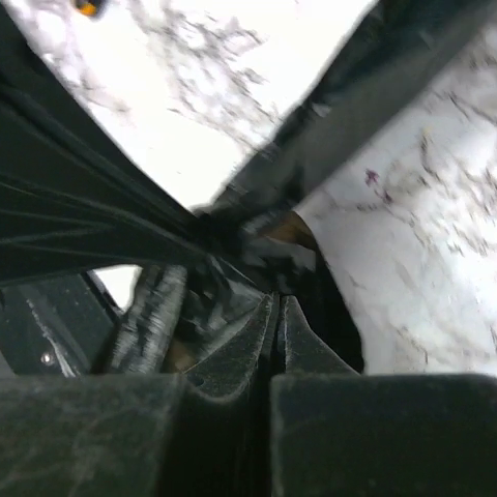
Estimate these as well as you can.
1. Exercise: find the lateral displacement from the fingertips to the trash bag @ [59, 204]. Roughly is fine.
Left by 61 millimetres.
